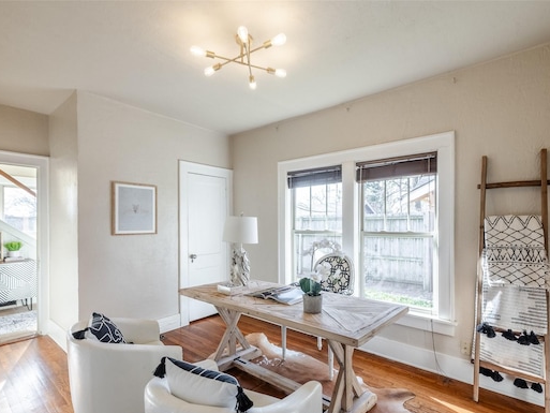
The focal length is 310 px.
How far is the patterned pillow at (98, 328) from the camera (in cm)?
194.0
